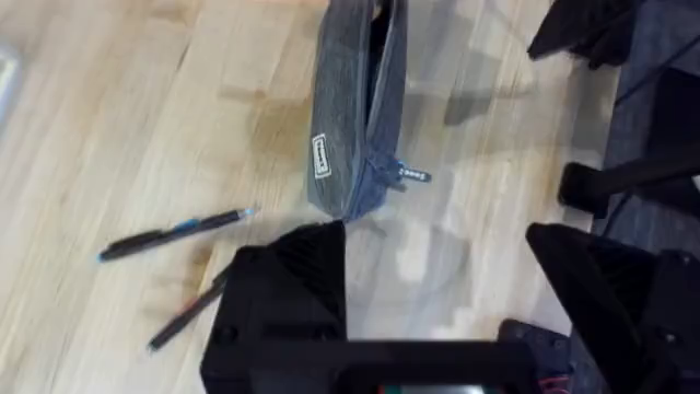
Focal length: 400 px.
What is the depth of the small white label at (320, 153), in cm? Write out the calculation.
Actual size ≈ 3.8 cm
Edges: (318, 135), (323, 177)
Size in the image = sqrt((323 - 318)^2 + (177 - 135)^2) = 42 px
Depth = focal length * actual size / size in the image = 400 * 3.8 / 42 = 36.2 cm
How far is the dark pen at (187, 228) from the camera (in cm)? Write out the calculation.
Actual size ≈ 14.1 cm
Edges: (98, 255), (251, 209)
Size in the image = sqrt((251 - 98)^2 + (255 - 209)^2) = 160 px
Depth = focal length * actual size / size in the image = 400 * 14.1 / 160 = 35.2 cm
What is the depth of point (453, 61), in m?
0.424
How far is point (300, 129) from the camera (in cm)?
39.8
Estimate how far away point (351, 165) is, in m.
0.310
